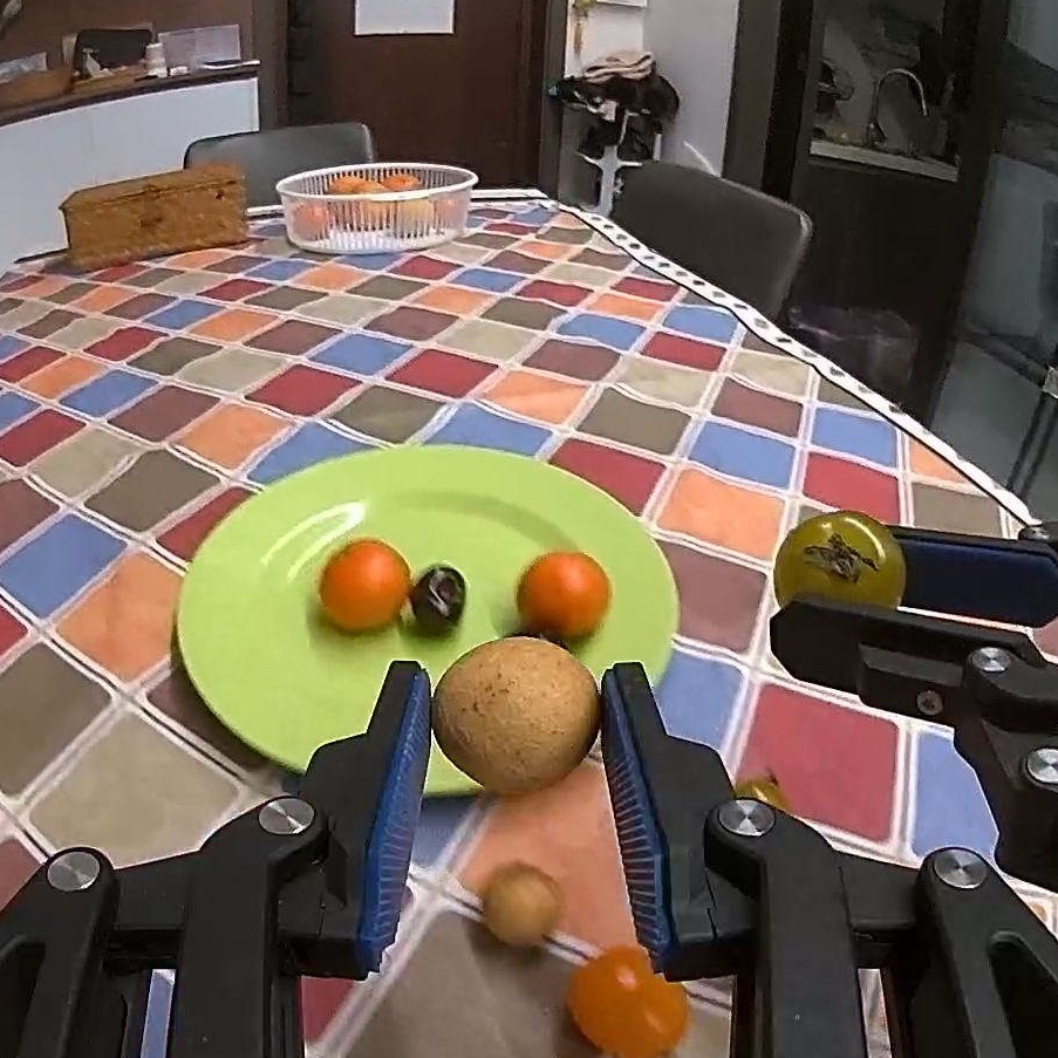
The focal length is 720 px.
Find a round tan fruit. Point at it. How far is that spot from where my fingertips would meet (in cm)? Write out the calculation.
Where the fingertips would meet: pixel (513, 687), depth: about 13.1 cm
Round tan fruit: pixel (518, 730), depth: about 11.3 cm
Ahead = object depth - fingertip depth = 11.3 - 13.1 = -1.8 cm
Right of the fingertips: about 0.1 cm
Down from the fingertips: about 0.3 cm
Distance = sqrt(ahead^2 + right^2 + down^2) = sqrt((-1.8)^2 + 0.1^2 + 0.3^2) = 1.8 cm
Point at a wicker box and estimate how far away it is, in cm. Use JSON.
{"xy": [155, 214], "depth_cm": 80.4}
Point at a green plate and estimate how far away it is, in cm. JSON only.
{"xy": [278, 642], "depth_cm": 29.2}
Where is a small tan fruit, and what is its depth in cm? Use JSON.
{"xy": [524, 906], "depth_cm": 19.1}
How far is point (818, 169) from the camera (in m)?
1.90
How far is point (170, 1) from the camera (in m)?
1.54
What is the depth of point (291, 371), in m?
0.53
